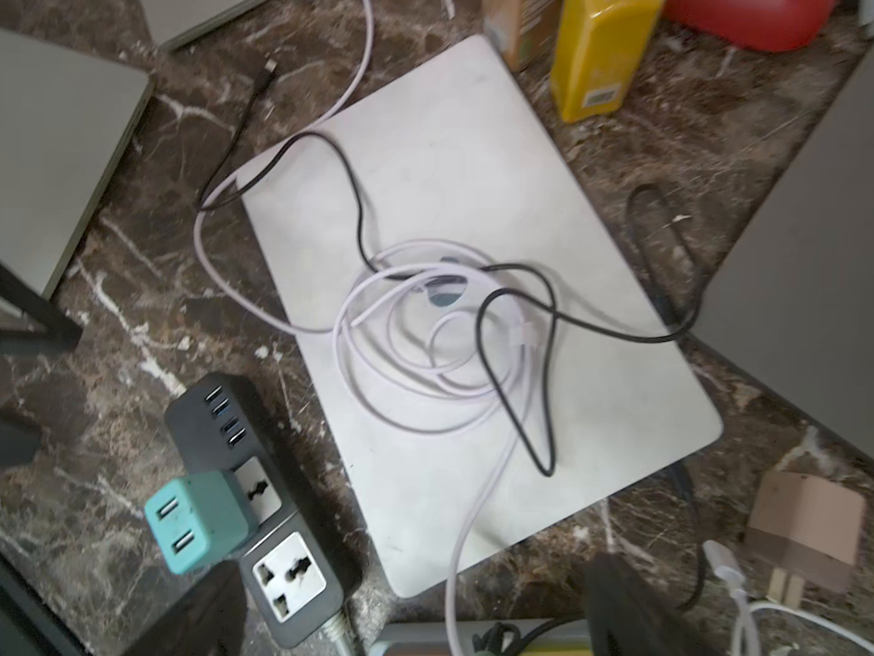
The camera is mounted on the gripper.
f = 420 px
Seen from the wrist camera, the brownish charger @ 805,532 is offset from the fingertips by 185 mm right.
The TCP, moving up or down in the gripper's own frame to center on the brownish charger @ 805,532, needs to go 79 mm down.
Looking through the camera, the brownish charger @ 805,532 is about 201 mm away.
